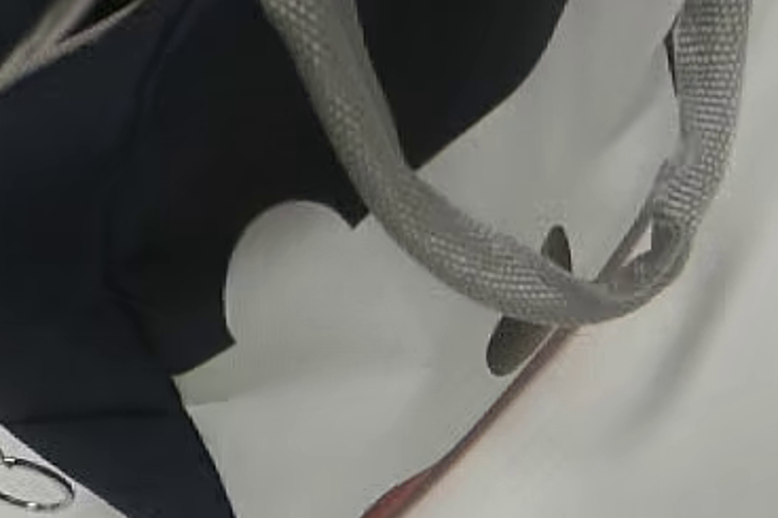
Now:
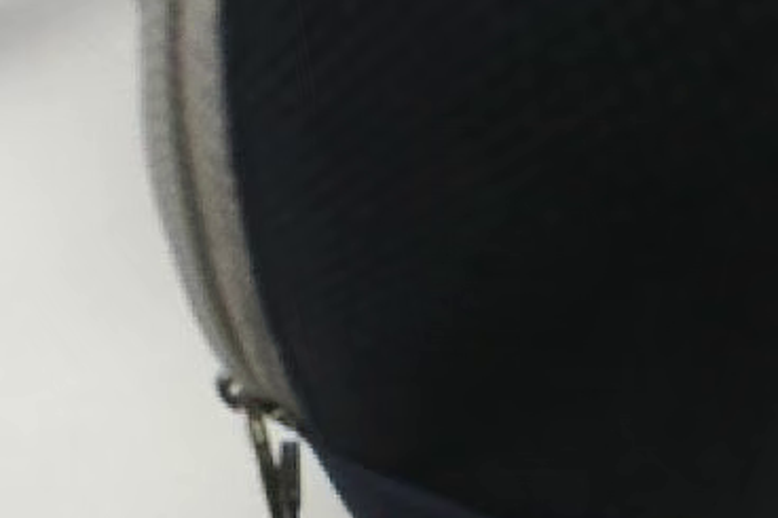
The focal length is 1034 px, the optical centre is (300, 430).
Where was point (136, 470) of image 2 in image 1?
out of view
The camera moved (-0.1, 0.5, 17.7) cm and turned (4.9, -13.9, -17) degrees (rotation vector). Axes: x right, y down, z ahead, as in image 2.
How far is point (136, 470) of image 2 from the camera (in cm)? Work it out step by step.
In image 1: out of view, so can't triangulate
Depth ≈ 23.3 cm
